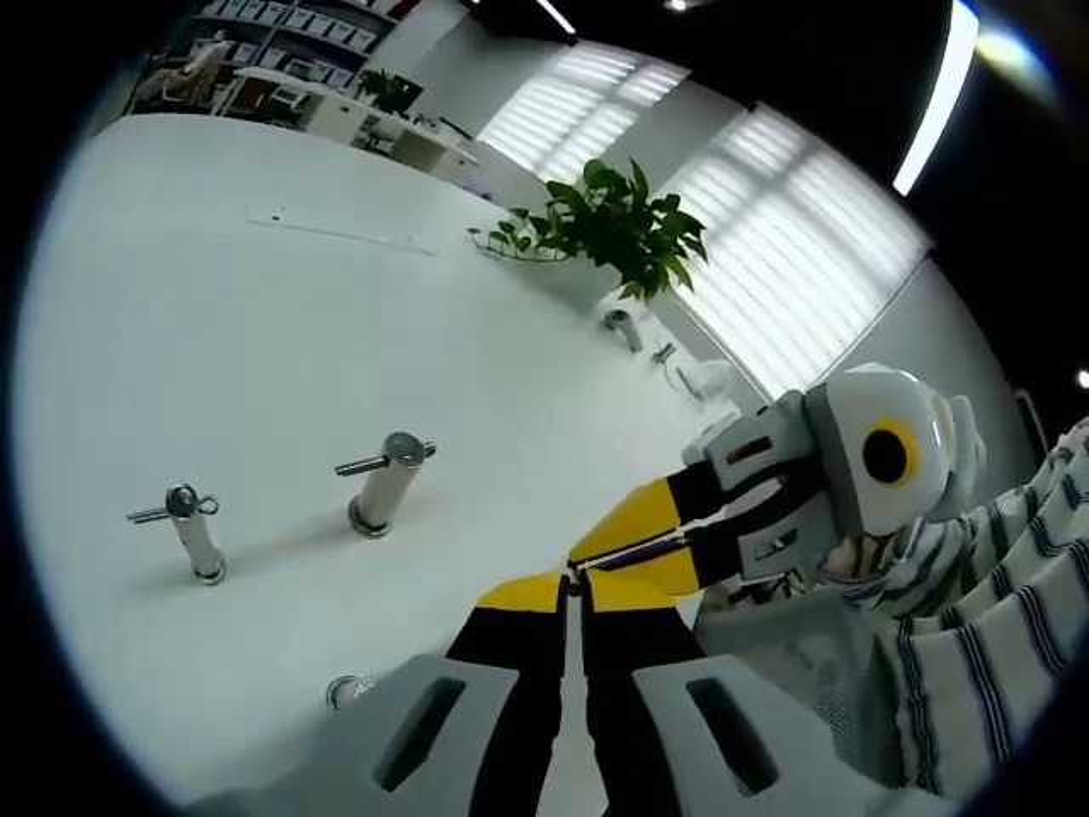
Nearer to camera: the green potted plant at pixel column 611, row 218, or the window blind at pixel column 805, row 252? green potted plant
